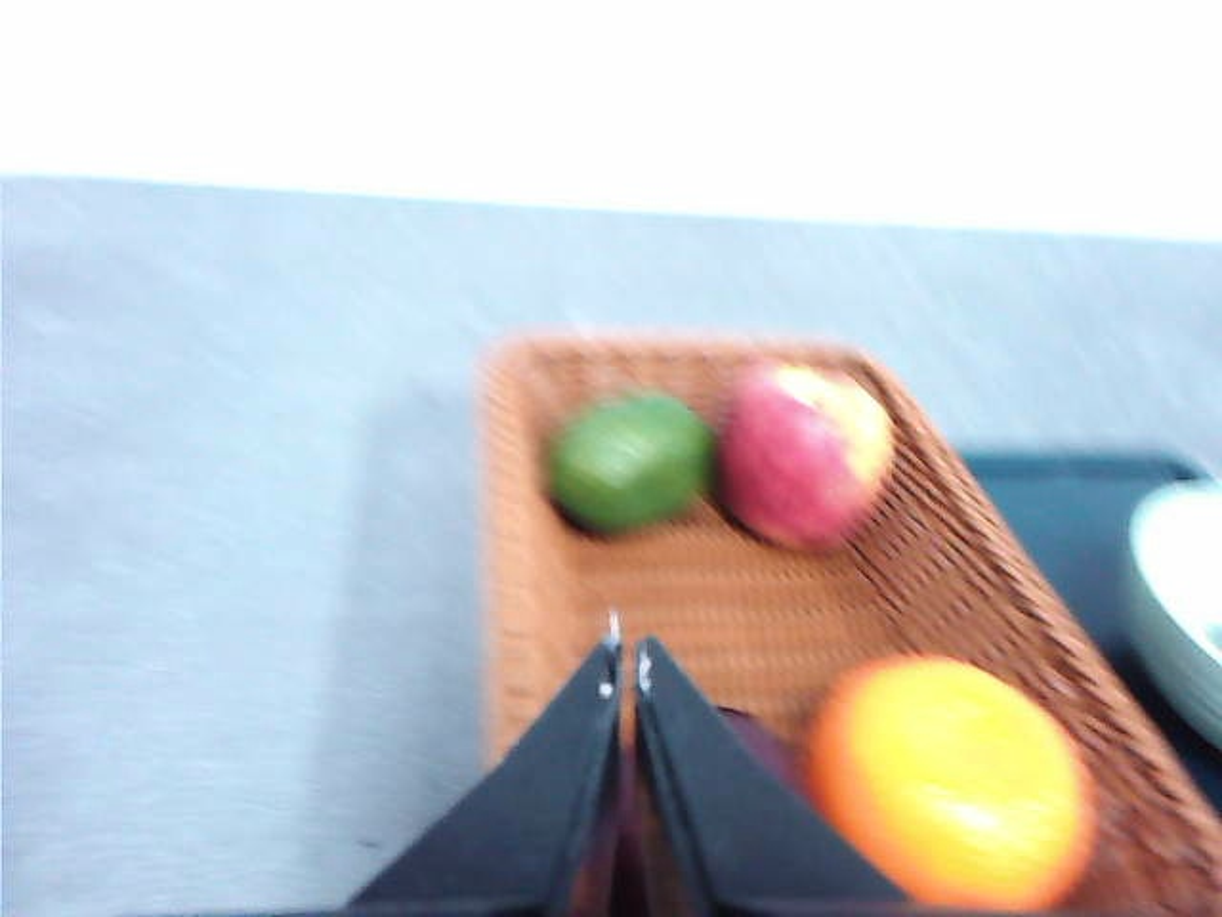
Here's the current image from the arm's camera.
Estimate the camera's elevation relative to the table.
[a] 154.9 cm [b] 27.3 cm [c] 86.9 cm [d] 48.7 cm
b
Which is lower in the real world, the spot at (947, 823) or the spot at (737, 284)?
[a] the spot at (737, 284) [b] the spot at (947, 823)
a
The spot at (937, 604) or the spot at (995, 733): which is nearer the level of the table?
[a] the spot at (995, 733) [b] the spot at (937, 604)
b
